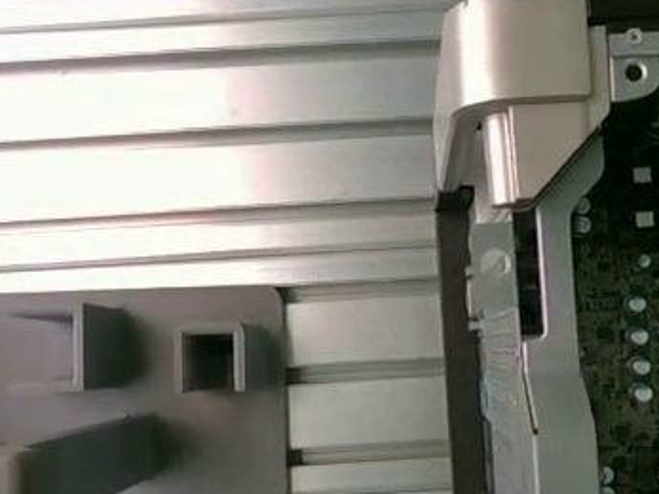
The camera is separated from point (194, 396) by 368 mm.
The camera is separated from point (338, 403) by 365 mm.
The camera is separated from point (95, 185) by 392 mm.
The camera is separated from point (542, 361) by 206 mm.
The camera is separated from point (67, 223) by 392 mm.
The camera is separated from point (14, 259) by 393 mm.
